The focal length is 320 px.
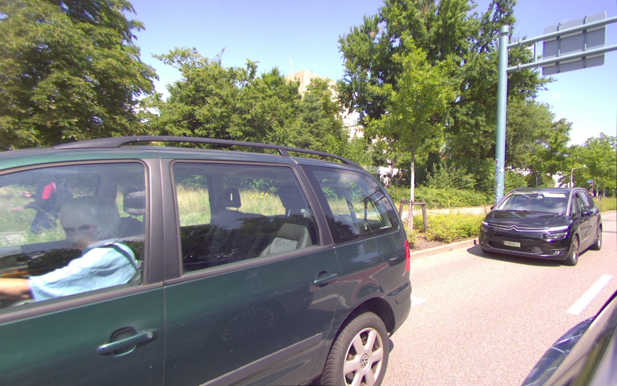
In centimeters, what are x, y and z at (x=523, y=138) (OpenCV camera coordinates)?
(2276, -505, 3309)

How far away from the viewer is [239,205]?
2.89 metres

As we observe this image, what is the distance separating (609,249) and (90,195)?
11428mm

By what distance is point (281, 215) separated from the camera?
3697 millimetres

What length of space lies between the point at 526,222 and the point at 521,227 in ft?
0.49

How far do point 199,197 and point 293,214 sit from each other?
220 cm

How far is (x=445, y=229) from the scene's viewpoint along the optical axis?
8.69 meters

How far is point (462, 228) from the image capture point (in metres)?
9.69

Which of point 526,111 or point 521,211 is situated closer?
point 521,211

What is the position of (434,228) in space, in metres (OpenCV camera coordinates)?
(3.56, 1.02, 8.69)

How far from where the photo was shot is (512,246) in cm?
701

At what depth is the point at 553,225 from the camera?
6581 mm

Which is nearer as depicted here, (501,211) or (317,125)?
(501,211)

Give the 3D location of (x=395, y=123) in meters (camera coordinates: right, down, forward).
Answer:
(2.50, -1.75, 8.73)

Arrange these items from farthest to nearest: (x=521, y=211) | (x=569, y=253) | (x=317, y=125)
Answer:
(x=317, y=125) > (x=521, y=211) > (x=569, y=253)

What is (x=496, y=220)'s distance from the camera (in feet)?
23.7

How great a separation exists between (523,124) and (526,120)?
275cm

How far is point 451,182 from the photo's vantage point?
2399 centimetres

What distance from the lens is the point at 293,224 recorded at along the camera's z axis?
370cm

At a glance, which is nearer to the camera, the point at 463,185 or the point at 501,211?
the point at 501,211

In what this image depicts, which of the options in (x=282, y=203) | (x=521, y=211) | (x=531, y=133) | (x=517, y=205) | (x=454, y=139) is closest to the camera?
(x=282, y=203)

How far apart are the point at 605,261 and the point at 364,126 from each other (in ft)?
20.1

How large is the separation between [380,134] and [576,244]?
16.5 feet
